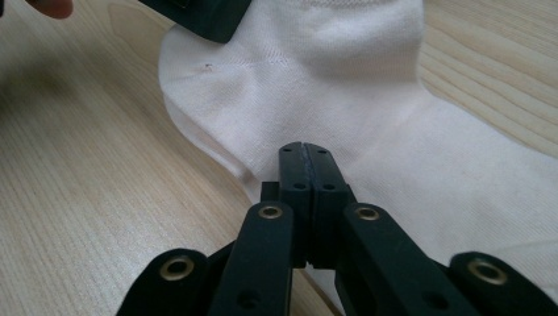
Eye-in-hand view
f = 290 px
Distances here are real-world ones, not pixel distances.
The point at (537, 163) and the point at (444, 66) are 5.9 cm apart.
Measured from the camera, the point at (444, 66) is 14.1 cm away.
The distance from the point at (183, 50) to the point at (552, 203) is 14.3 cm.
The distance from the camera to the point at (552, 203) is 10.5 cm.
